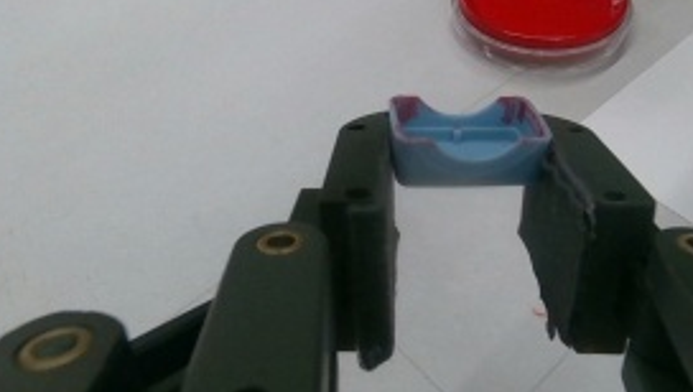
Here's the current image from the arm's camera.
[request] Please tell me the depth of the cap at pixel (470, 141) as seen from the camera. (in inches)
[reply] 3 inches
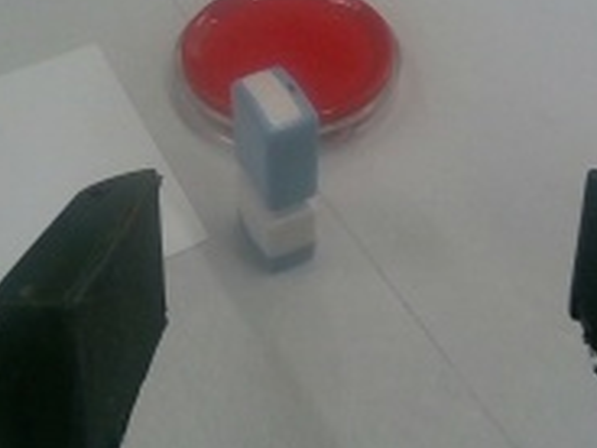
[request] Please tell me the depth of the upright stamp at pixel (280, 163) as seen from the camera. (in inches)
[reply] 7 inches
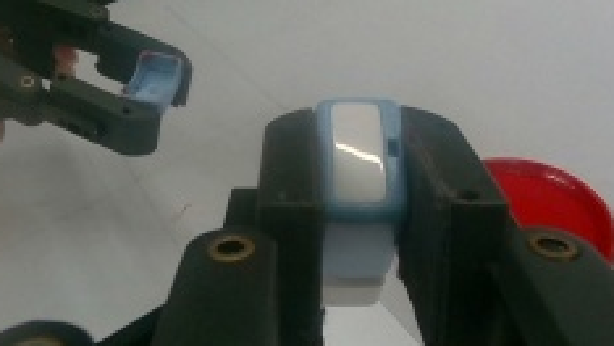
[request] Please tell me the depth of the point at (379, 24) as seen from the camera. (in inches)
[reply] 15 inches
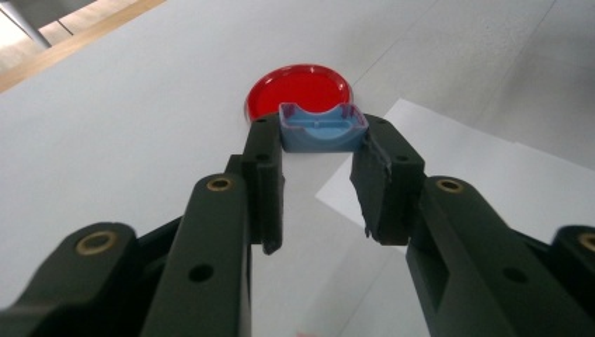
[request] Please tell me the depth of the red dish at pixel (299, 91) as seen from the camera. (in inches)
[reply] 9 inches
